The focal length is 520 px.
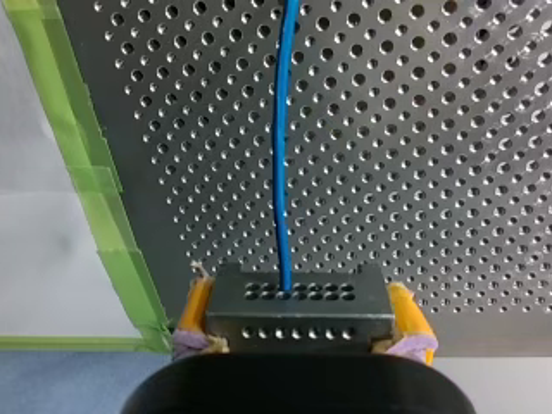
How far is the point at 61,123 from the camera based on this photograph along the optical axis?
42.3 centimetres

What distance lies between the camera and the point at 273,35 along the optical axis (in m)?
0.35

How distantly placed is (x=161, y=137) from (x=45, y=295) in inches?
10.13

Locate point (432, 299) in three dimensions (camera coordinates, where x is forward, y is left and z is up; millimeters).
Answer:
(471, -144, -85)

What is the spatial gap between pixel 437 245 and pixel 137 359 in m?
0.45

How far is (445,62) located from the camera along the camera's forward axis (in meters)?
0.35

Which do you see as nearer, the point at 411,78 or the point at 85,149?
the point at 411,78

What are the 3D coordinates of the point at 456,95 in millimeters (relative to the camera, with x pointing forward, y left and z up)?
(358, -125, 77)

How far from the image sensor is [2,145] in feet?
1.49

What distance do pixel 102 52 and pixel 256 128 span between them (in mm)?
121

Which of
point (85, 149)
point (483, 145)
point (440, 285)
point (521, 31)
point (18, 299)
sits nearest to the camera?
point (521, 31)

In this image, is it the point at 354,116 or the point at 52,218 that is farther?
the point at 52,218

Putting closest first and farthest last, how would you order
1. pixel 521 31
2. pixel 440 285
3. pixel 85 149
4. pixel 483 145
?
pixel 521 31, pixel 483 145, pixel 85 149, pixel 440 285

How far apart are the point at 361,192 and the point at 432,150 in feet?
0.21

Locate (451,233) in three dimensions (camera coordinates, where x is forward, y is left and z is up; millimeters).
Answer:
(426, -145, -22)

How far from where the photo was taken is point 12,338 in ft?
2.04

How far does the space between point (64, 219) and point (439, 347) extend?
37.9 centimetres

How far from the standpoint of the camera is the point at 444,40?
1.117 ft

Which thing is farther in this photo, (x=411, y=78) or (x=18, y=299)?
(x=18, y=299)

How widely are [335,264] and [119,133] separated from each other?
0.21 m

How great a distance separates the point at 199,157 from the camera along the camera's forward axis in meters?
0.42

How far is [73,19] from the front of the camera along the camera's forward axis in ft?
1.22

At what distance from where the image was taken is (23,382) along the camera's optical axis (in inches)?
27.82
